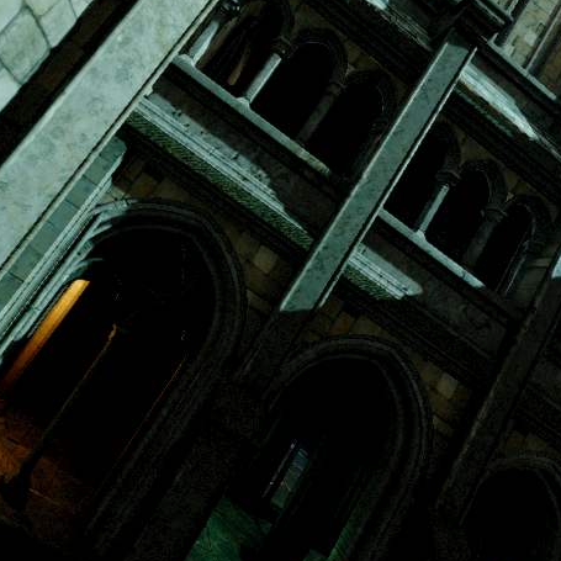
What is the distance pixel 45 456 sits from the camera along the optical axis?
22.8 ft

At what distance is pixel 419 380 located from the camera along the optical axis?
5.87 meters

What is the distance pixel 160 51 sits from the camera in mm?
3509

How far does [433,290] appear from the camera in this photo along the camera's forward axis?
5897 mm

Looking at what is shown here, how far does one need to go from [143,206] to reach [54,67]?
1890 millimetres

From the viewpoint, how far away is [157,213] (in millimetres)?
4879

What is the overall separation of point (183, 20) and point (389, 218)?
353 cm

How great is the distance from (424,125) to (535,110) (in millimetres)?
4114

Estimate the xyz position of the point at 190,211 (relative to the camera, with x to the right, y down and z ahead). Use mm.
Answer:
(-1175, -913, 4952)

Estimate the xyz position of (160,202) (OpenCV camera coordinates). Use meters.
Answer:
(-1.52, -1.00, 4.80)

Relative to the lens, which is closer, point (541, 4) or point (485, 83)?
point (485, 83)

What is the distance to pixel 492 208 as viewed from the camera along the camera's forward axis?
6.35m

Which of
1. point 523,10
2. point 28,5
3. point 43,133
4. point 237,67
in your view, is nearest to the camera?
point 28,5

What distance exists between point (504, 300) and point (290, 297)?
328 cm

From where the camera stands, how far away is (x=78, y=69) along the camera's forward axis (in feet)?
9.94

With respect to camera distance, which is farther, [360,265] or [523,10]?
[523,10]

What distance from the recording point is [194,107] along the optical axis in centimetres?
486

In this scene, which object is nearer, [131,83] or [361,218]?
[131,83]

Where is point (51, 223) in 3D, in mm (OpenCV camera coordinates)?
(-2663, -670, 4326)

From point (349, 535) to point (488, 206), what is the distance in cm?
527

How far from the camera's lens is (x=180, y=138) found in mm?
4714

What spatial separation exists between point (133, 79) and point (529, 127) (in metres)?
6.45

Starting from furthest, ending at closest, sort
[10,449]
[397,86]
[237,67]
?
[237,67] > [10,449] > [397,86]
